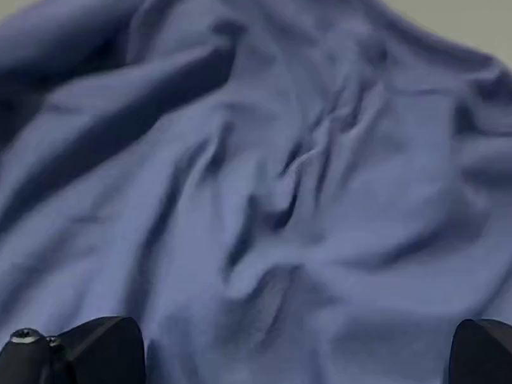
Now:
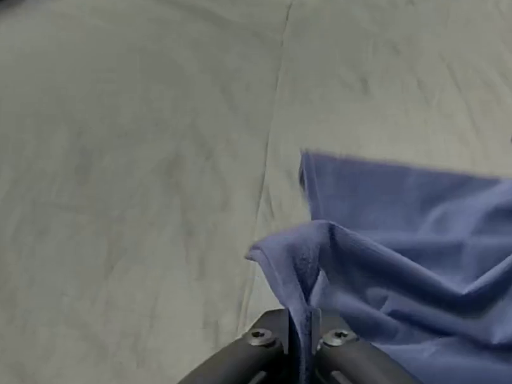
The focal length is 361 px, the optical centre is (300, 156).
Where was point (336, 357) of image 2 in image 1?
on the gripper
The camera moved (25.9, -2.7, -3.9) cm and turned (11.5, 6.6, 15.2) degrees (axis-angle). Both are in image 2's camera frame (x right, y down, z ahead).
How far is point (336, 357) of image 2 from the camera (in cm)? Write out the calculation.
Same point in image 1: it moves with the camera, so can't triangulate
Depth by eye ≈ 8.0 cm
